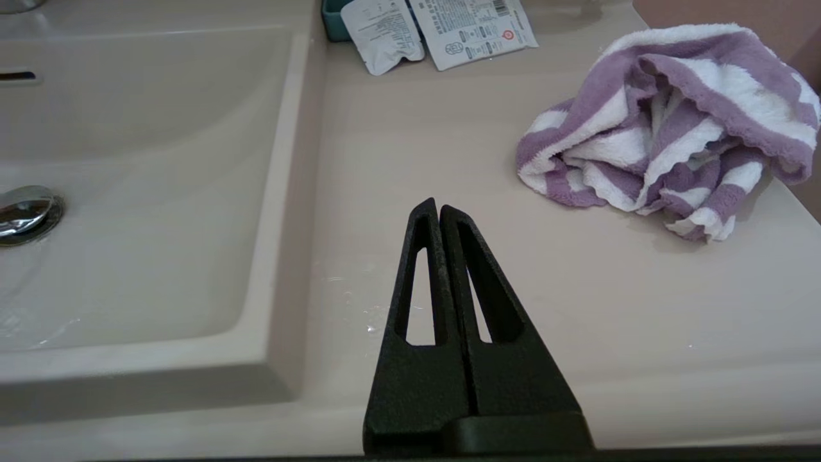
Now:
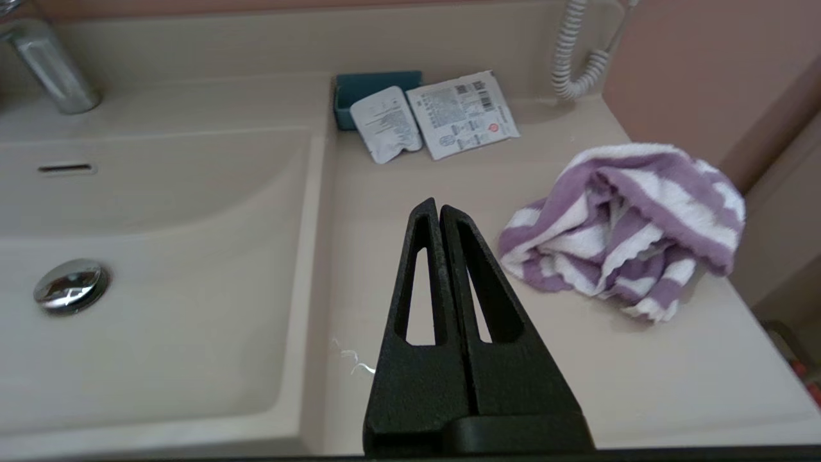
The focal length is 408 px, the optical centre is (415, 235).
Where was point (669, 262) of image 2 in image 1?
[728, 169]
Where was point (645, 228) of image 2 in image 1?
[700, 125]
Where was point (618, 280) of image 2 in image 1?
[663, 192]
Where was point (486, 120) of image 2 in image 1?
[499, 26]
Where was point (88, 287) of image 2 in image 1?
[39, 216]
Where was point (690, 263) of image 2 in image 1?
[756, 166]
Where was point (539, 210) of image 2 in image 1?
[566, 111]
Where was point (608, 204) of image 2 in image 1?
[650, 103]
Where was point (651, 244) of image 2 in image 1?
[707, 145]
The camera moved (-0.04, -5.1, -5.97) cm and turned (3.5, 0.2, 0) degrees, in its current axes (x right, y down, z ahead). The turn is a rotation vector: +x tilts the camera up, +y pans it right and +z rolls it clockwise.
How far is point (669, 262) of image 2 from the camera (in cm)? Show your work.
Same point in image 1: (728, 169)
Lens distortion: small
With the camera's turn undone = (728, 169) rotated by (-3.5, -0.2, 0) degrees = (723, 194)
Shift in y = 194 − 262 = -68 px
Pixels from centre = 194 − 235 = -41 px
Depth = (focal length × move down − pixels from centre × move ahead) / shift = (408 × (-5.1) − (-41) × (-5.97)) / (-68) = (-2080.8 − 244.77) / (-68) = -2325.57 / (-68) = 34.2 cm
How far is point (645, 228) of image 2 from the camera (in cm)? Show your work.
Same point in image 1: (700, 125)
Lens distortion: small
With the camera's turn undone = (700, 125) rotated by (-3.5, -0.2, 0) degrees = (694, 152)
Shift in y = 152 − 228 = -76 px
Pixels from centre = 152 − 235 = -83 px
Depth = (focal length × move down − pixels from centre × move ahead) / shift = (408 × (-5.1) − (-83) × (-5.97)) / (-76) = (-2080.8 − 495.51) / (-76) = -2576.31 / (-76) = 33.9 cm
